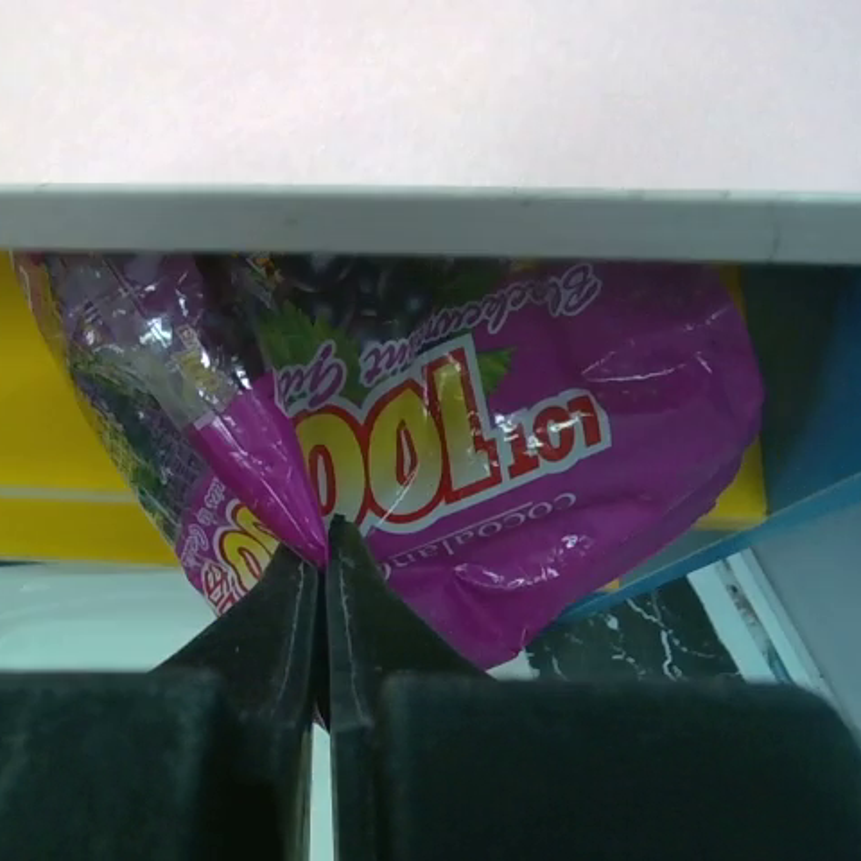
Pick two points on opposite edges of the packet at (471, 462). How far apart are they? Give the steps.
Physical size ~ 13.0 cm
Edge pixels: (112, 452), (736, 470)
Apparent size = sqrt((736 - 112)**2 + (470 - 452)**2) = 624 px
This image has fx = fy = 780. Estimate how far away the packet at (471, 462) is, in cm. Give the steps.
Distance from the camera = focal length * physical size / apparent size = 780 * 13.0 / 624 = 16.2 cm
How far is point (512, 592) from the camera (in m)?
0.155
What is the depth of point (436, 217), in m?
0.079
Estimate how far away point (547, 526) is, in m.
0.157
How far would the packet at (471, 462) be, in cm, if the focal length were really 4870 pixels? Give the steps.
Distance from the camera = focal length * physical size / apparent size = 4870 * 13.0 / 624 = 101.5 cm
